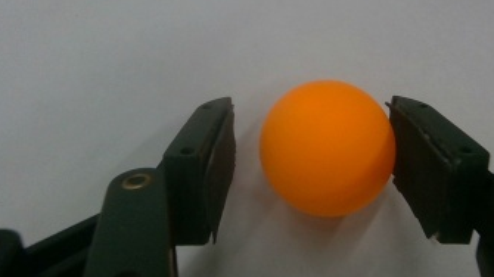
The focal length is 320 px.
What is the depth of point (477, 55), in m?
0.155
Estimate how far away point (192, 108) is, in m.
0.124
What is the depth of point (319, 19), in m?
0.158
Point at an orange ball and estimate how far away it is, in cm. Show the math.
Pixel: (326, 134)
Endpoints: (260, 148), (394, 148)
Apparent span = 394 - 260 = 134 px
True span ≈ 3.6 cm
Distance from the camera = focal length × true span / apparent span = 320 × 3.6 / 134 = 8.6 cm
